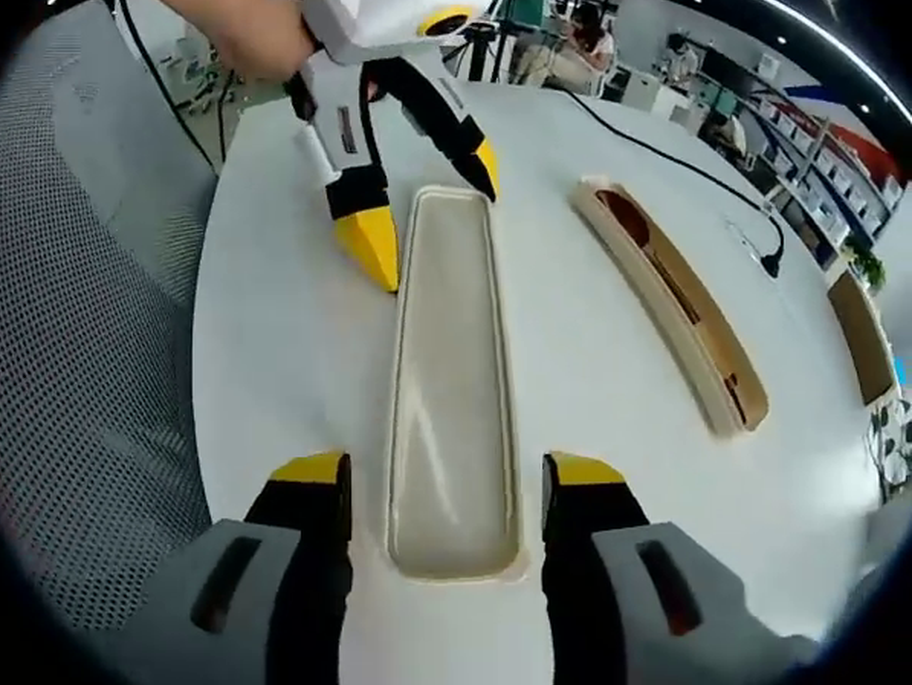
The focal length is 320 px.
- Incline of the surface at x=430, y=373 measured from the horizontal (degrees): 0
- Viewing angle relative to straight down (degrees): 31
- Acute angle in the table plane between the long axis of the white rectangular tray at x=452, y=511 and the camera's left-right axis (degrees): 89
